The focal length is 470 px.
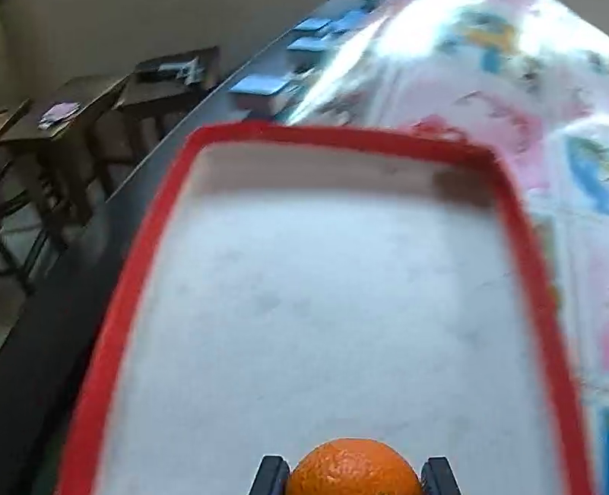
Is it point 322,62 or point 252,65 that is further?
point 252,65

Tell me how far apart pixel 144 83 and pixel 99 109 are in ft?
0.46

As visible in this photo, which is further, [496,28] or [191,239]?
[496,28]

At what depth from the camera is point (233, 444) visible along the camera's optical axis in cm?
18.7

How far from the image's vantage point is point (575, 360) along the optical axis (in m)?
0.21

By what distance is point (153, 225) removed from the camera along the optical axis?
0.26m

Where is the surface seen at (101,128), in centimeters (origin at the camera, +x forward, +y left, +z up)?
(154.9, 72.8, 45.6)

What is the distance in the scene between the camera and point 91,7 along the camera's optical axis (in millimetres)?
1411

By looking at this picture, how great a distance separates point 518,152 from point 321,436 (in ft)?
0.95

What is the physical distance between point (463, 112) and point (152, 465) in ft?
1.13

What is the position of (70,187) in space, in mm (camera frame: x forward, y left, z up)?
(1189, 649, 194)

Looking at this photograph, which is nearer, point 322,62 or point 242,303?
point 242,303

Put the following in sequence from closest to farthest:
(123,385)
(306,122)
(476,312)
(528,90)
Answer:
(123,385) < (476,312) < (306,122) < (528,90)

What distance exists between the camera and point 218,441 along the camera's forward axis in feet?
0.62

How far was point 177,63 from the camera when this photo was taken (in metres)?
1.24

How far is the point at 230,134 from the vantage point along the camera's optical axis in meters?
0.31

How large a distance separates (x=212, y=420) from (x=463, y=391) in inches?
4.59

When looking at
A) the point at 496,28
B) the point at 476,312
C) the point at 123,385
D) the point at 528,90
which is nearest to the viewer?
the point at 123,385

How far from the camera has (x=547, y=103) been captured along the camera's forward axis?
1.324 ft

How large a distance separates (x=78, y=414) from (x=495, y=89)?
1.338 feet

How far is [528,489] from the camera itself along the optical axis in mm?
164

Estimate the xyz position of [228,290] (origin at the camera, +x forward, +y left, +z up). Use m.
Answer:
(0.248, 0.041, -0.022)

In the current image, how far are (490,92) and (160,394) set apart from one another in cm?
36.5
